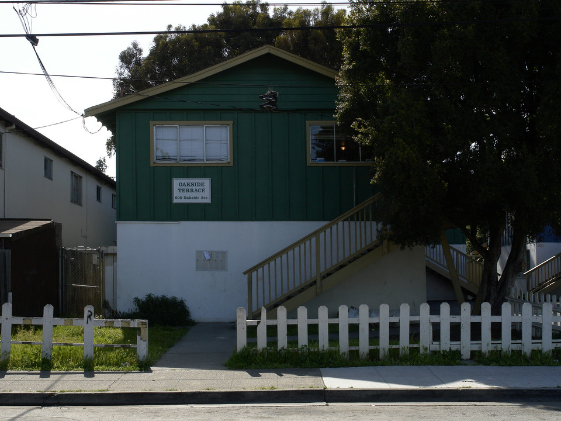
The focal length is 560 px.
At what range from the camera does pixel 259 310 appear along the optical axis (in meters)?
12.4

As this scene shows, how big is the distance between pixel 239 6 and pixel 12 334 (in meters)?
19.6

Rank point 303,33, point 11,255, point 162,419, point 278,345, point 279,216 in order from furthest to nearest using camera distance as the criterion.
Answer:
point 303,33, point 279,216, point 11,255, point 278,345, point 162,419

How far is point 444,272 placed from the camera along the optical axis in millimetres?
17396

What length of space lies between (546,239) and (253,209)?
1339 cm

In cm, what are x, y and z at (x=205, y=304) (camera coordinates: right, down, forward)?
(-188, 235, 1390)

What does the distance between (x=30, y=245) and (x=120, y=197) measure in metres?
2.42

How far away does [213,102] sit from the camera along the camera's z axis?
560 inches

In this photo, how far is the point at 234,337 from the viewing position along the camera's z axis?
11650 millimetres

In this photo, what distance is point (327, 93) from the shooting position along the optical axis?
1434cm

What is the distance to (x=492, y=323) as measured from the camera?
505 inches

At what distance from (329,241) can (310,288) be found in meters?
1.89

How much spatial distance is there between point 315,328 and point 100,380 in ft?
18.2

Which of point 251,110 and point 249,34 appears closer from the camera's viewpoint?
point 251,110

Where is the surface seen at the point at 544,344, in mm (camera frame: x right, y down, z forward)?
(4196, 2125, 8962)

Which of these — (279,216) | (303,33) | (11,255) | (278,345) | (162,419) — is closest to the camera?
(162,419)

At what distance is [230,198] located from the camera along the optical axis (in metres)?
14.2

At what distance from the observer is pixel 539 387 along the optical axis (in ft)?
23.9

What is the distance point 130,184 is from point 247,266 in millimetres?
3655

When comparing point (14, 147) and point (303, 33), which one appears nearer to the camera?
point (14, 147)

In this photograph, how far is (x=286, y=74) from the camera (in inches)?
565

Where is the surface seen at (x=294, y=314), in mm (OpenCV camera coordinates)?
(361, 2638, 14070)

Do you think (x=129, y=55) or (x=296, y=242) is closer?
(x=296, y=242)
